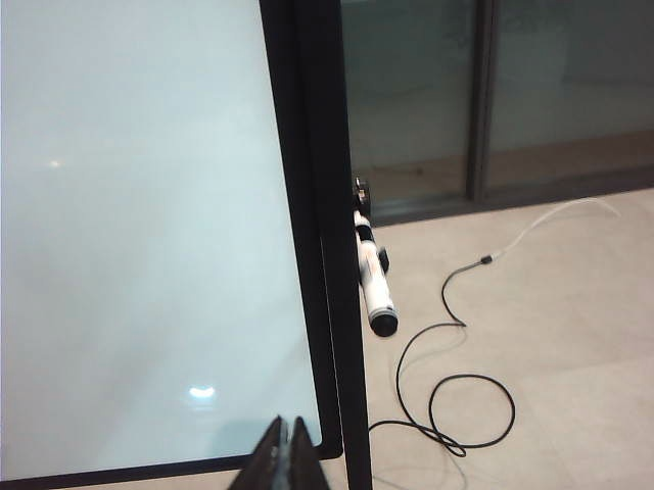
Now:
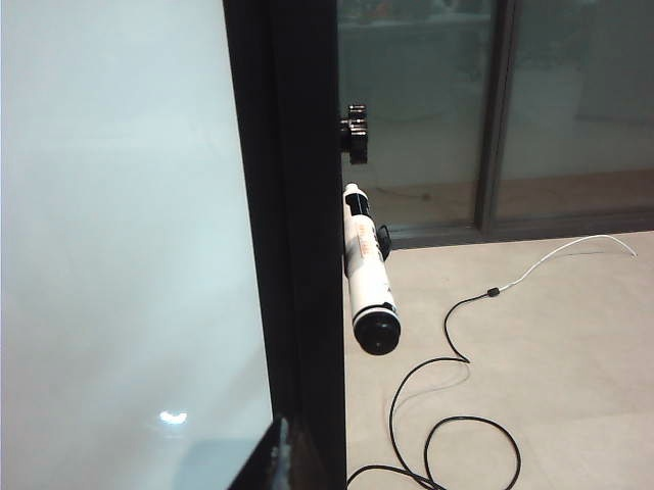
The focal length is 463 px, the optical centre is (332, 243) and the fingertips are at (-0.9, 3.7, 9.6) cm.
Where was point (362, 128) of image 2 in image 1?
[365, 194]
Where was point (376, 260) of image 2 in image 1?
[381, 276]
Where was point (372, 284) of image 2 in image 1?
[378, 293]
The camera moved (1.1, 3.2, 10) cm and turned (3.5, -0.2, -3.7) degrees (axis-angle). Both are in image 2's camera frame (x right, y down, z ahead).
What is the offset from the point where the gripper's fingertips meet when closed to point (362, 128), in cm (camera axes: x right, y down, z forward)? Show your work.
In image 1: (365, 194)
Lens distortion: small
With the camera's turn undone = (365, 194) rotated by (-3.5, 0.2, 3.7) degrees = (369, 225)
Shift in y = 225 - 128 = 97 px
Pixels from centre = 225 - 243 = -18 px
Depth = (focal length * move down - pixels from centre * move ahead) / shift = (463 * 3.2 - (-18) * 10) / 97 = (1481.6 - (-180)) / 97 = 1661.6 / 97 = 17.1 cm
Right of the camera = (x - centre x) * depth / focal length = (362 - 332) * 17.1 / 463 = 1.1 cm
Down from the camera = (y - centre y) * depth / focal length = (128 - 243) * 17.1 / 463 = -4.2 cm
From the fingertips = (right, down, depth) - fingertips = (1.1, -4.2, 17.1) - (-0.9, 3.7, 9.6) = (2.0, -7.9, 7.5) cm
Would closing now pinch that exact spot? no
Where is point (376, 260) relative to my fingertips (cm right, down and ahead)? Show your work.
In image 1: (381, 276)
Lens distortion: small
With the camera's turn undone = (381, 276) rotated by (-3.5, 0.2, 3.7) degrees = (380, 308)
Shift in y = 308 - 260 = 48 px
Pixels from centre = 308 - 243 = 65 px
Depth = (focal length * move down - pixels from centre * move ahead) / shift = (463 * 3.2 - 65 * 10) / 48 = (1481.6 - 650) / 48 = 831.6 / 48 = 17.3 cm
Right of the camera = (x - centre x) * depth / focal length = (376 - 332) * 17.3 / 463 = 1.6 cm
Down from the camera = (y - centre y) * depth / focal length = (260 - 243) * 17.3 / 463 = 0.6 cm
From the fingertips = (right, down, depth) - fingertips = (1.6, 0.6, 17.3) - (-0.9, 3.7, 9.6) = (2.5, -3.1, 7.7) cm
Would closing now pinch that exact spot? no
